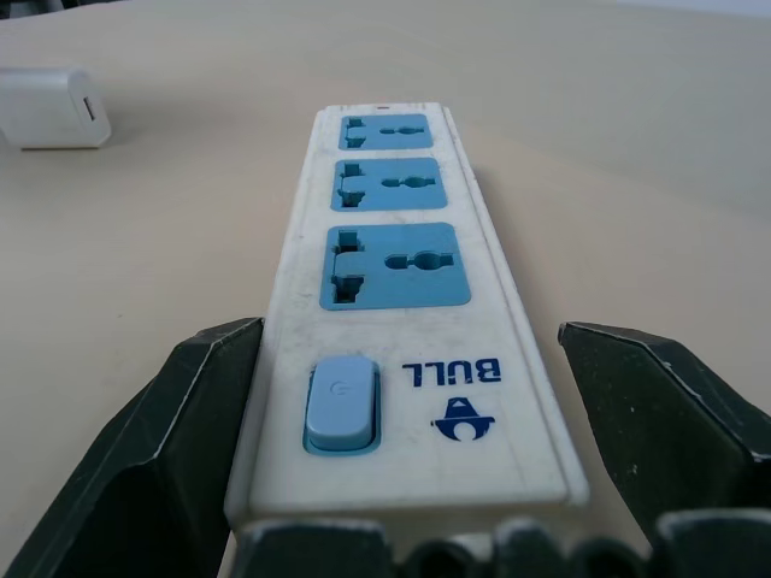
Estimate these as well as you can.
the white charger near [52, 108] z distance from camera ... 9 inches
real distance the white charger near [52, 108] to the power strip near [402, 410] ... 9 inches
the power strip near [402, 410] depth ... 3 inches
